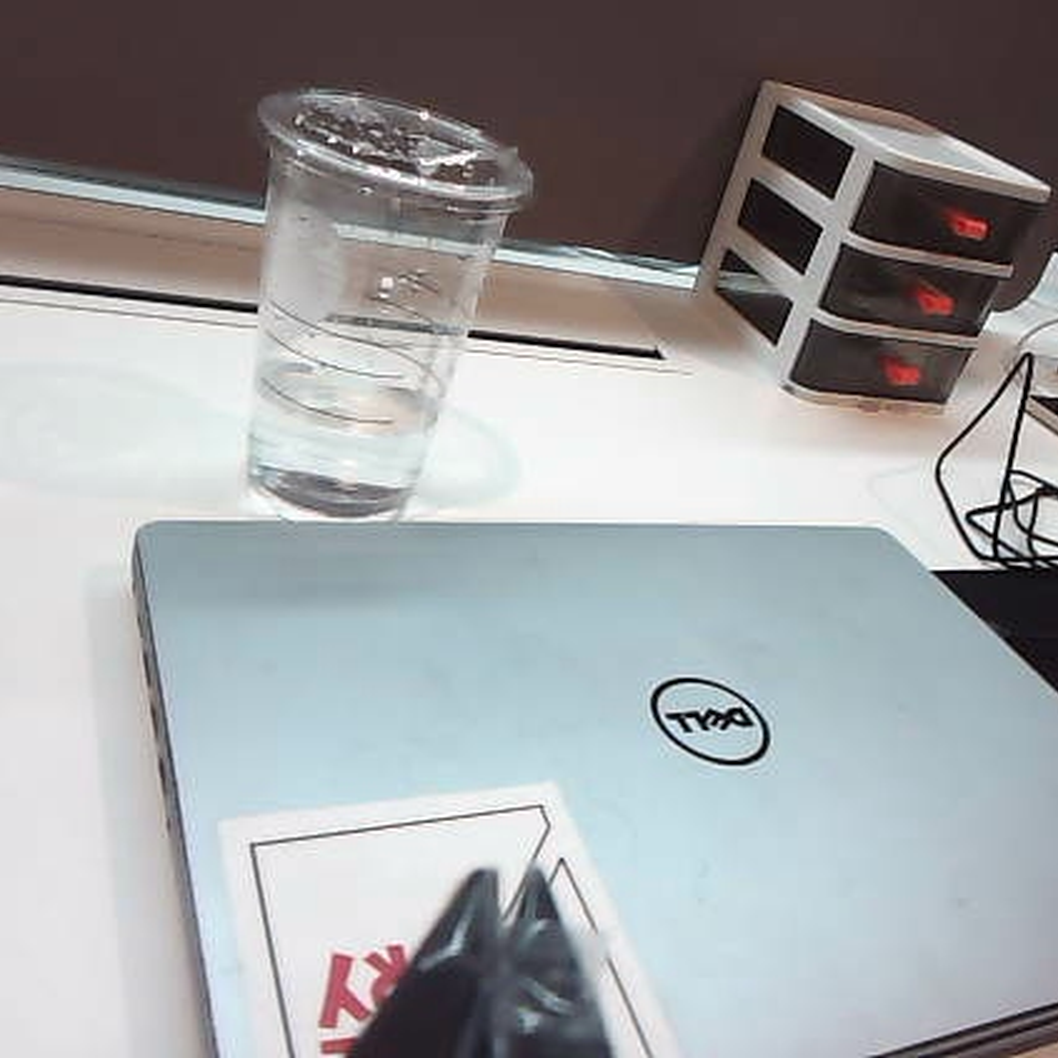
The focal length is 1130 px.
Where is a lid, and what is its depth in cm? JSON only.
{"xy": [383, 143], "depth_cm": 37.5}
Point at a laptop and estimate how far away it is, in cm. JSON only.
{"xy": [901, 864], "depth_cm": 32.9}
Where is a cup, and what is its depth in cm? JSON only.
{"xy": [393, 196], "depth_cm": 36.2}
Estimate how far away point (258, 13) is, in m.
0.62
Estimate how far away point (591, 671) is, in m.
0.36
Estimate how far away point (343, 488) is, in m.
0.42
